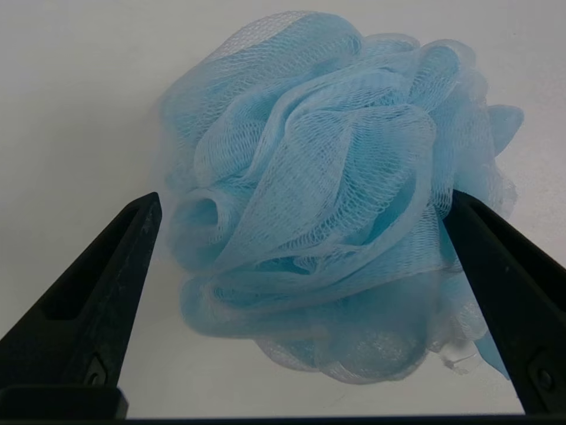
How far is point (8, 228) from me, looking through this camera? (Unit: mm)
240 millimeters
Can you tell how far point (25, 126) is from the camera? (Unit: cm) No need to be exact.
23 centimeters
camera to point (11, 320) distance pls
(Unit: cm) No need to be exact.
25 centimeters
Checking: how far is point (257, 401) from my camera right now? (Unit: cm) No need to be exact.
23 centimeters
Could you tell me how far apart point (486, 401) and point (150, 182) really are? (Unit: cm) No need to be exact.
23 centimeters
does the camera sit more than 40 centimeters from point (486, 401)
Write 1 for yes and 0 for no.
0
